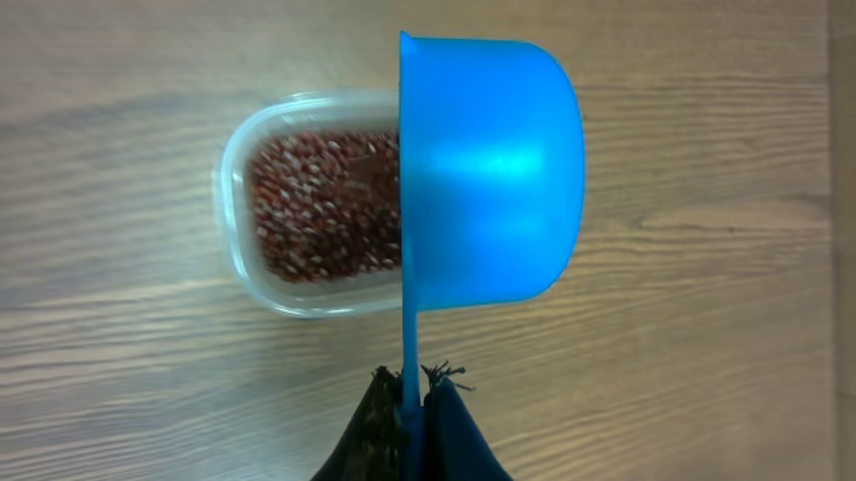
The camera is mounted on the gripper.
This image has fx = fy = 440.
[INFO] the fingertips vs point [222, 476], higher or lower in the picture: Higher
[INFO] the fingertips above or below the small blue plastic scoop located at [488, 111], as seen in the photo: Below
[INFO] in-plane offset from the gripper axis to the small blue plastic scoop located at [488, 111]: Right: 14 millimetres; up: 57 millimetres
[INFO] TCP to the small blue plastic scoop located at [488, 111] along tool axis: 28 millimetres
